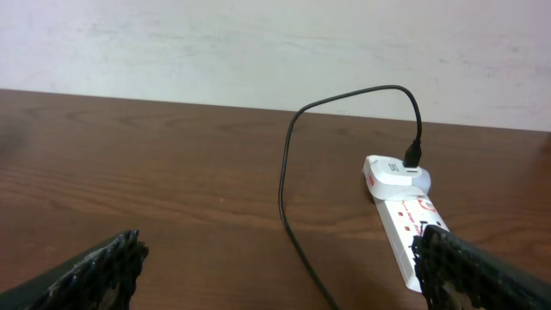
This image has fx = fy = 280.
(1) Which one is more in the foreground, the spot at pixel (x=239, y=59) or the spot at pixel (x=120, y=210)? Reply in plain English.
Solution: Looks like the spot at pixel (x=120, y=210).
(2) Is the spot at pixel (x=516, y=142) or the spot at pixel (x=321, y=196) the nearer one? Reply in plain English.
Solution: The nearer one is the spot at pixel (x=321, y=196).
(3) Is the spot at pixel (x=227, y=201) farther from the camera than the spot at pixel (x=255, y=58)?
Solution: nope
(4) Now find how far the spot at pixel (x=239, y=59) is from the spot at pixel (x=227, y=201). Reply in plain English.
Solution: Approximately 32.8 cm.
